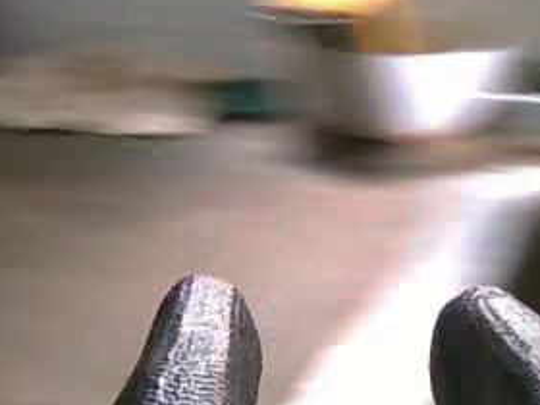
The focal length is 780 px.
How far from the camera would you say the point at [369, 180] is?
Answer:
424 mm
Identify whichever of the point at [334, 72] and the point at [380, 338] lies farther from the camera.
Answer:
the point at [334, 72]
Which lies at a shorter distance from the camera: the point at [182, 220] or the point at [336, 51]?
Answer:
the point at [182, 220]
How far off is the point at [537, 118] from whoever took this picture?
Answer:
451 mm
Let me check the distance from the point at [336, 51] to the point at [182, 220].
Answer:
144 mm
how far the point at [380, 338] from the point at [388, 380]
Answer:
27 mm
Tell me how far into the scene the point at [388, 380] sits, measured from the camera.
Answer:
242 mm
